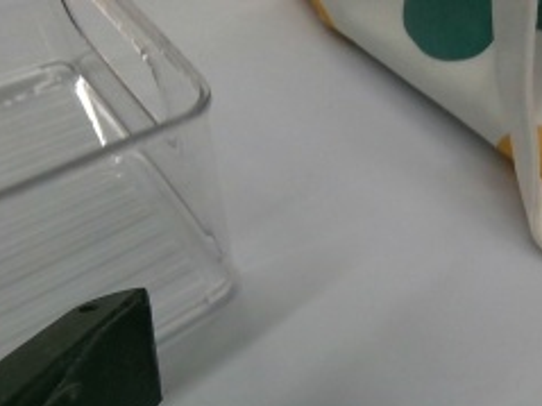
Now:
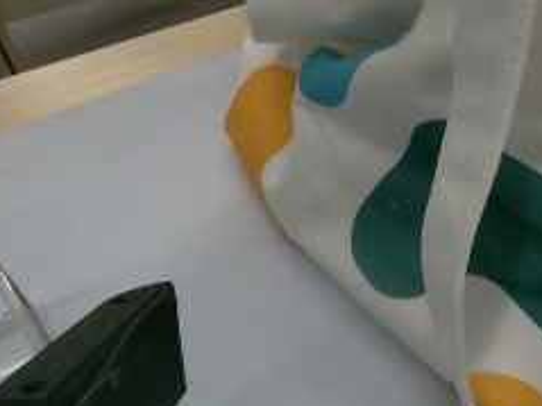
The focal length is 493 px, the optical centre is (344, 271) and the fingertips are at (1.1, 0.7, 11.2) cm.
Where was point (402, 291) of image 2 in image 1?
[456, 53]
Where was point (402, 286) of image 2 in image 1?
[456, 48]
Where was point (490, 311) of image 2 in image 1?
out of view
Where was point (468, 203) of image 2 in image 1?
out of view
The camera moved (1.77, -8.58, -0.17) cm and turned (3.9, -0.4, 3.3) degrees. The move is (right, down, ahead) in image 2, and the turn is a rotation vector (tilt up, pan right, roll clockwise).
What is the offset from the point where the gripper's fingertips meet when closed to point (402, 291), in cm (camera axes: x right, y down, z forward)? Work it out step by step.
In image 1: (456, 53)
Lens distortion: small
With the camera's turn undone = (456, 53) rotated by (-3.9, 0.4, -3.3) degrees = (445, 86)
Parallax in y = 86 - 291 = -205 px
Pixels from centre = 86 - 271 = -185 px
Depth = (focal length * move down - pixels from centre * move ahead) / parallax = (493 * (-8.58) - (-185) * (-0.17)) / (-205) = (-4229.94 - 31.45) / (-205) = -4261.39 / (-205) = 20.8 cm
Right of the camera = (x - centre x) * depth / focal length = (402 - 344) * 20.8 / 493 = 2.4 cm
Down from the camera = (y - centre y) * depth / focal length = (291 - 271) * 20.8 / 493 = 0.8 cm
Offset = (right, down, depth) - fingertips = (2.4, 0.8, 20.8) - (1.1, 0.7, 11.2) = (1.3, 0.1, 9.6) cm
Between the fingers? no
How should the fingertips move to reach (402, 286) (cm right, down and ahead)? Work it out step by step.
In image 1: (456, 48)
Lens distortion: small
With the camera's turn undone = (456, 48) rotated by (-3.9, 0.4, -3.3) degrees = (445, 81)
Parallax in y = 81 - 286 = -205 px
Pixels from centre = 81 - 271 = -190 px
Depth = (focal length * move down - pixels from centre * move ahead) / parallax = (493 * (-8.58) - (-190) * (-0.17)) / (-205) = (-4229.94 - 32.3) / (-205) = -4262.24 / (-205) = 20.8 cm
Right of the camera = (x - centre x) * depth / focal length = (402 - 344) * 20.8 / 493 = 2.4 cm
Down from the camera = (y - centre y) * depth / focal length = (286 - 271) * 20.8 / 493 = 0.6 cm
Offset = (right, down, depth) - fingertips = (2.4, 0.6, 20.8) - (1.1, 0.7, 11.2) = (1.3, -0.1, 9.6) cm
Between the fingers? no
